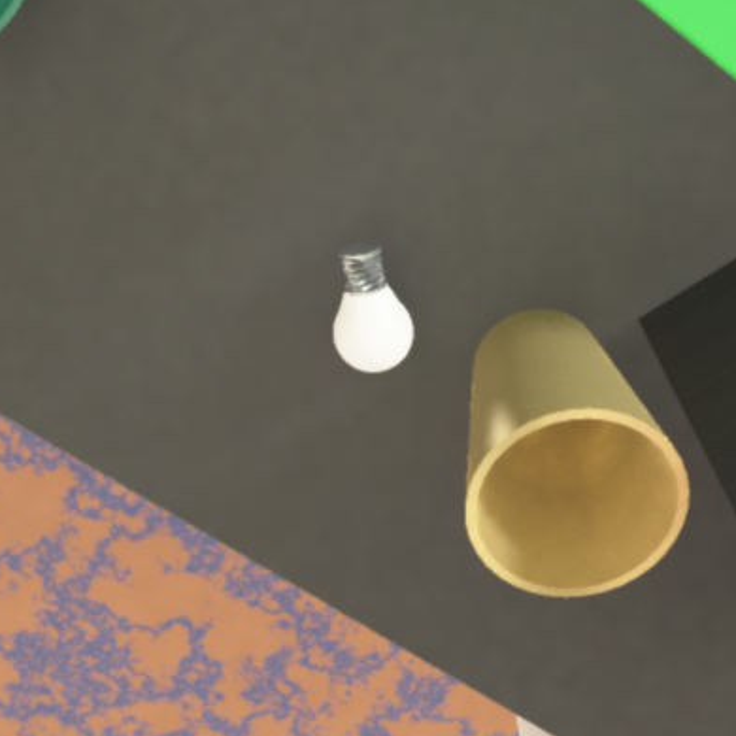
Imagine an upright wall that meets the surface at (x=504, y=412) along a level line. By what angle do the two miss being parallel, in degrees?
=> 6
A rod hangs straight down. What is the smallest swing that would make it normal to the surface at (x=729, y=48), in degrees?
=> 0
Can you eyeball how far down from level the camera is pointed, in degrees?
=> 64
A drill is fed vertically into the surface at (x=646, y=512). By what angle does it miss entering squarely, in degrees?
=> 84
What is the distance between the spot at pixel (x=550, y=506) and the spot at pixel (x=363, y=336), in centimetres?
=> 8.5
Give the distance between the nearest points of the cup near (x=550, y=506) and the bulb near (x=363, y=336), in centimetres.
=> 2.5
